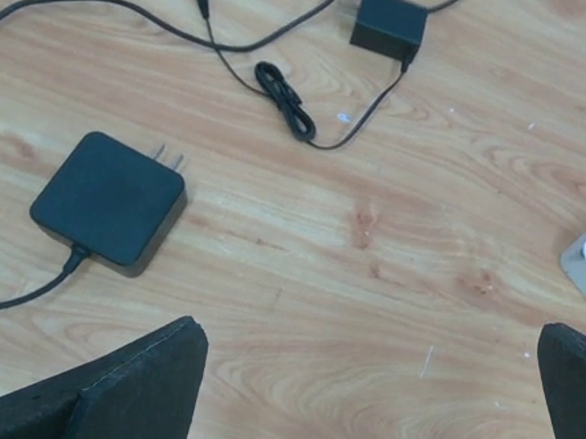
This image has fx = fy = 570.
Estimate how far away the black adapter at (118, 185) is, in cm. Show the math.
Real size ≈ 6.1 cm
Edges: (86, 248), (136, 152)
Size in pixels = √((136 - 86)² + (248 - 152)²) = 108 px
Distance from the camera = focal length · real size / size in pixels = 570 · 6.1 / 108 = 32.2 cm
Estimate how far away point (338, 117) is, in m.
0.397
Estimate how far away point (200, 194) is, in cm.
35.9
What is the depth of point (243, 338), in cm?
34.1
